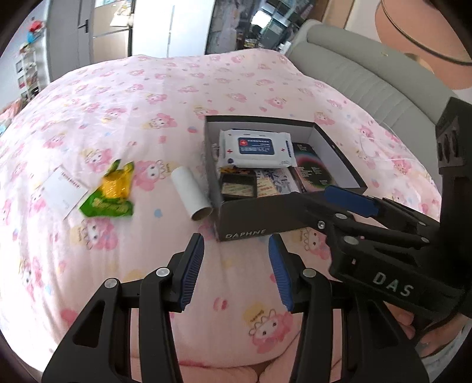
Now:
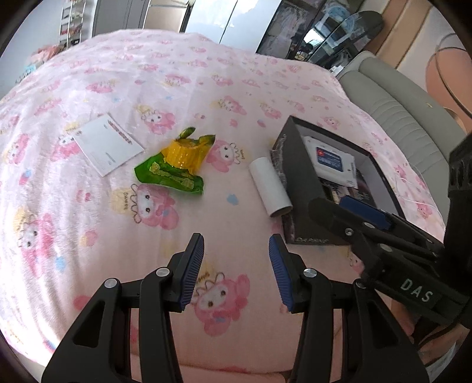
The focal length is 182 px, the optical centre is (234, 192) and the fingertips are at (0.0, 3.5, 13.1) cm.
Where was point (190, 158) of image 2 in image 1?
[118, 188]
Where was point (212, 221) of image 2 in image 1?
[142, 236]
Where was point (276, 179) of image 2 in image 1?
[192, 184]
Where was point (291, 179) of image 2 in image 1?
[209, 180]
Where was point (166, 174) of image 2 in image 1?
[106, 205]
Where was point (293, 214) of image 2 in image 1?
[215, 214]
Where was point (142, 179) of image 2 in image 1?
[89, 214]
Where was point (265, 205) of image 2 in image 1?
[187, 211]
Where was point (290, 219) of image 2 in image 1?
[213, 218]
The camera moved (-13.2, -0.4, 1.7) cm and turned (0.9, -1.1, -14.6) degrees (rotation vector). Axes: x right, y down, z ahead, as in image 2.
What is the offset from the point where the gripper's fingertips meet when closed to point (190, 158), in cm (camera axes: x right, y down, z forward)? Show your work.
In image 1: (118, 188)
Lens distortion: too large to triangulate
Depth by eye ≈ 27.2 cm
Right of the camera ≈ -6.9 cm
Down from the camera ≈ -5.2 cm
Offset = (right, down, depth) - fingertips = (-6.9, -5.2, 27.2) - (0.0, 3.5, 13.1) = (-6.9, -8.7, 14.1) cm
Would closing now pinch that exact spot? no
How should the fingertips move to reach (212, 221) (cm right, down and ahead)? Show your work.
In image 1: (142, 236)
Lens distortion: too large to triangulate
Depth by eye ≈ 25.2 cm
Right of the camera ≈ -3.2 cm
Down from the camera ≈ 4.2 cm
Offset = (right, down, depth) - fingertips = (-3.2, 4.2, 25.2) - (0.0, 3.5, 13.1) = (-3.2, 0.7, 12.1) cm
Would closing now pinch that exact spot? no
